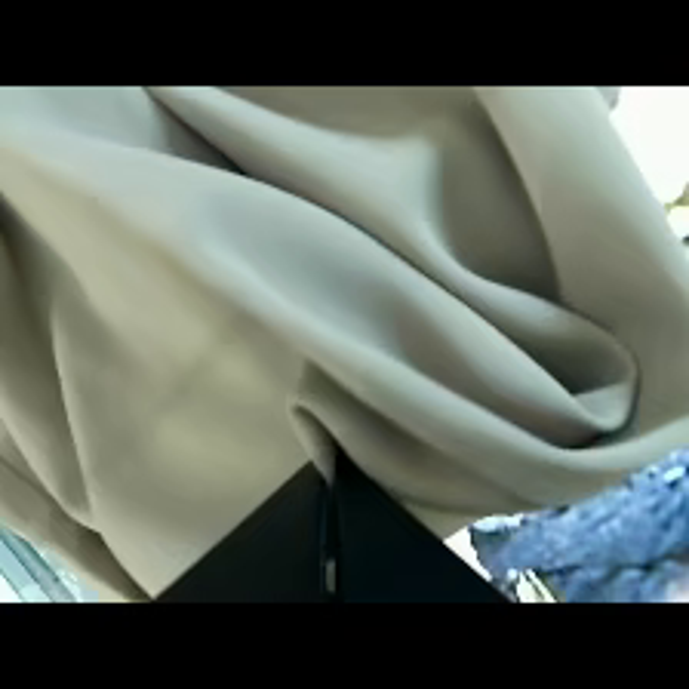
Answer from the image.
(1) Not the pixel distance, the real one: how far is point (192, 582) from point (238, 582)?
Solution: 7 mm
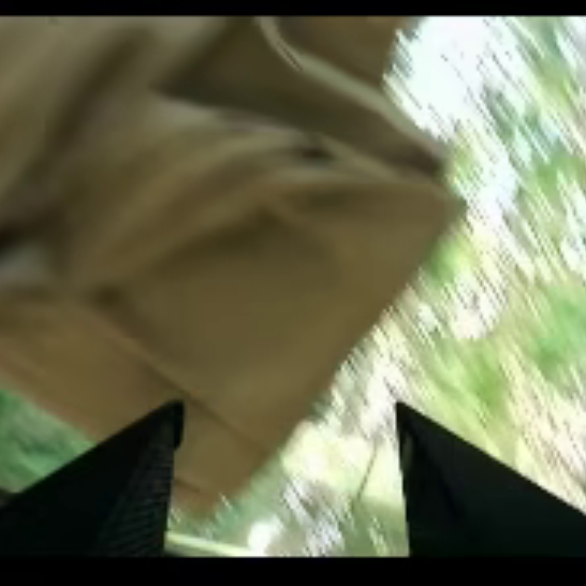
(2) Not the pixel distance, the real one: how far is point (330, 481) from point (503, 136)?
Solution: 210 mm
